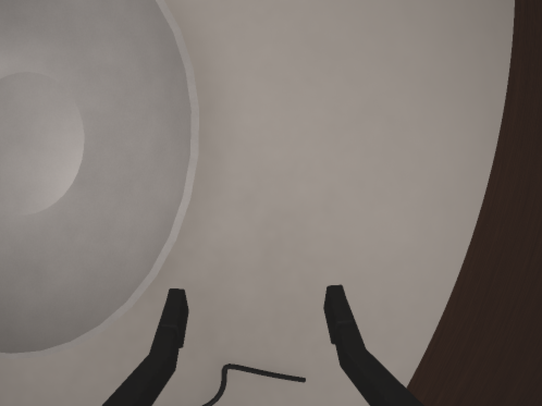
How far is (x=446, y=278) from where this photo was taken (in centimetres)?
24.5

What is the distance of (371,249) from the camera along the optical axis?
0.720ft

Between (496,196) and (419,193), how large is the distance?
1.289m

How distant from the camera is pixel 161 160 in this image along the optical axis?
0.146 m

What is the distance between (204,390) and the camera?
0.198 metres

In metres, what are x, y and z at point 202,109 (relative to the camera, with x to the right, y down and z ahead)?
(-0.036, -0.050, 0.178)

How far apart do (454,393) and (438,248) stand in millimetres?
1578

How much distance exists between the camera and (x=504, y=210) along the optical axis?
1244 mm

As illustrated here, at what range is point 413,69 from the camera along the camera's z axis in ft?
0.702

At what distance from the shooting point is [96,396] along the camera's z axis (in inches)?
7.02

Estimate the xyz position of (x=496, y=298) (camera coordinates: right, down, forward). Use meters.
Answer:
(1.026, 0.438, 1.306)

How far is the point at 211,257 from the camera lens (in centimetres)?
19.0

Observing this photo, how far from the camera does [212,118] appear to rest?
180 mm

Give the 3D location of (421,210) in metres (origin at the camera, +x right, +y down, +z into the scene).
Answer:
(0.106, 0.006, 0.228)

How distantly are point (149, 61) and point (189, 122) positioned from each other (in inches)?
1.69
